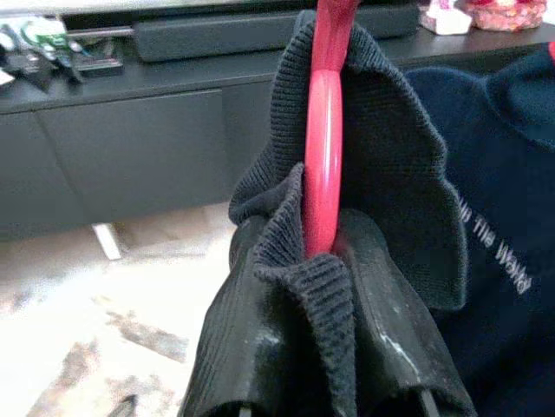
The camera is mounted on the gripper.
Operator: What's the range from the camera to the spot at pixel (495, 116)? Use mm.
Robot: ~245 millimeters
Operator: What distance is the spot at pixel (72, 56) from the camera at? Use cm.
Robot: ~83.1 centimeters
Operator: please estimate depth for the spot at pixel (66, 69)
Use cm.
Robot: ~78.6 centimeters
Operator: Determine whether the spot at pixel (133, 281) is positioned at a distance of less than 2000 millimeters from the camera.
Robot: yes
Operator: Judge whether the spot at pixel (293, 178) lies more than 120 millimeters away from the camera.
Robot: no
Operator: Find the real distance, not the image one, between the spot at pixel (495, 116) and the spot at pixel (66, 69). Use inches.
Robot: ~34.3 inches
